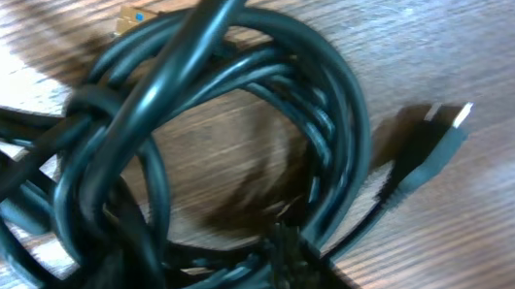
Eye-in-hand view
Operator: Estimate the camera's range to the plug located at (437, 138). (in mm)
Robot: approximately 130 mm
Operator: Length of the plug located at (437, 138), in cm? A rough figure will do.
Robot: approximately 6 cm
